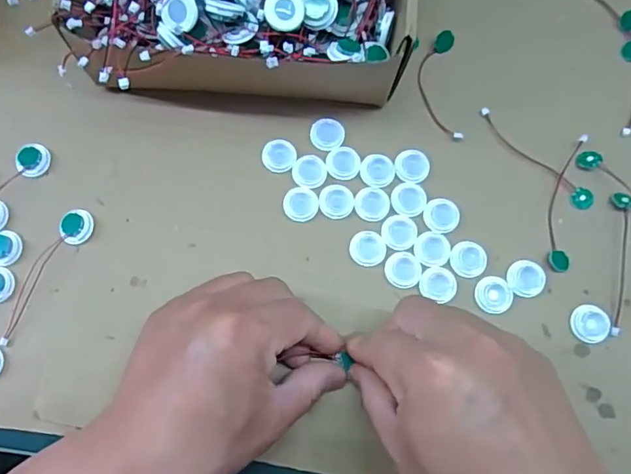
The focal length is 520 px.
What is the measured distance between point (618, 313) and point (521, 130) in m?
0.13

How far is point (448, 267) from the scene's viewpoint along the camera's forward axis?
33.7cm

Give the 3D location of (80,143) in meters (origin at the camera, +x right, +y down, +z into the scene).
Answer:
(-0.161, -0.064, 0.342)

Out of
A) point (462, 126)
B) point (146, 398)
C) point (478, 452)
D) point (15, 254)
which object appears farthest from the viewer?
point (462, 126)

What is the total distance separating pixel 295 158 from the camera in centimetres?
34.7

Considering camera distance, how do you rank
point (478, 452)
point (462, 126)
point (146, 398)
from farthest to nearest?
point (462, 126), point (146, 398), point (478, 452)

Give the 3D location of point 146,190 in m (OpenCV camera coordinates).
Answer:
(-0.113, -0.031, 0.336)

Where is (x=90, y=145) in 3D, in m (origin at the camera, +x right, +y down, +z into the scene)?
(-0.154, -0.062, 0.342)

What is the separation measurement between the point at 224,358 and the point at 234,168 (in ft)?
0.48

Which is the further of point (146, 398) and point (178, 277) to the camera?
point (178, 277)

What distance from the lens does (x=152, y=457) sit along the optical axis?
23.2 centimetres

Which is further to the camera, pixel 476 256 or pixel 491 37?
pixel 491 37

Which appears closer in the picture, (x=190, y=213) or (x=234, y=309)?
(x=234, y=309)

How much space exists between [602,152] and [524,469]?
0.23m

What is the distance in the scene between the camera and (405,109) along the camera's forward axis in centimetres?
36.4

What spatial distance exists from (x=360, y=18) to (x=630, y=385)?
278 mm

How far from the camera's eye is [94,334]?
12.21 inches

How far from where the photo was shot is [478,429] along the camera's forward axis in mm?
221

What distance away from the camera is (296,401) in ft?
0.91

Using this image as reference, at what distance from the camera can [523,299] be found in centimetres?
33.5

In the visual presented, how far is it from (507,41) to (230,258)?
25.0cm

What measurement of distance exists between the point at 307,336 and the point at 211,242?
3.82 inches

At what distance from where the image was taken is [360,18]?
12.78 inches
